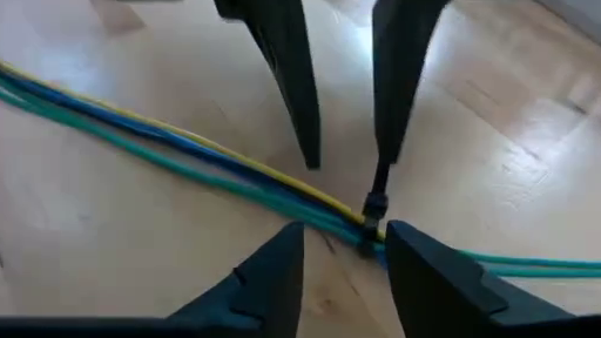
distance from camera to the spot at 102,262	5.0 inches
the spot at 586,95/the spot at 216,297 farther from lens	the spot at 586,95
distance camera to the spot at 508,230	5.4 inches
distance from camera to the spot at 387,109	4.9 inches
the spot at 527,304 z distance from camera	2.3 inches
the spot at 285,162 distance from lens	6.0 inches
